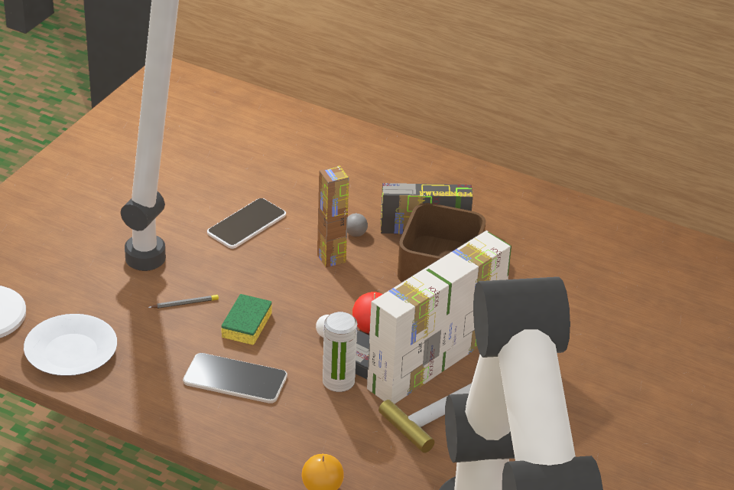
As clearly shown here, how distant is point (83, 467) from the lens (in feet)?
12.18

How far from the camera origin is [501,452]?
8.027 ft

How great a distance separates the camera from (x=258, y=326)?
288.9 centimetres

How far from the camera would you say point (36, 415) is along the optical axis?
383.3cm

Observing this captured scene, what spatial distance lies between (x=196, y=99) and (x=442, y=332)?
3.052 feet

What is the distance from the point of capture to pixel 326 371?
2785 mm

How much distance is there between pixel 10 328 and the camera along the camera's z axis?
2.88 meters

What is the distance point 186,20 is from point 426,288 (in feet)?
3.46

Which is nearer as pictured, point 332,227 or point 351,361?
point 351,361

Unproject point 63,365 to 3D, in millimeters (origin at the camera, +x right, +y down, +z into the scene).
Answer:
(-500, 199, 2824)

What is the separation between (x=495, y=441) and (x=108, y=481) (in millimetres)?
1468

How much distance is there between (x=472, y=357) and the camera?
2883mm

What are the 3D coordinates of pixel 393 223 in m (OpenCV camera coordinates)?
(0.048, -0.040, 3.125)

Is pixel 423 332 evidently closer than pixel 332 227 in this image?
Yes

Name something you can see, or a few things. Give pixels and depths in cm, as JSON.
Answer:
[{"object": "ball", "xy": [356, 225], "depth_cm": 310.1}]

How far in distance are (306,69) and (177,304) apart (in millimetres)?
685

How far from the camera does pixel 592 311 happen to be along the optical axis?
2.99m
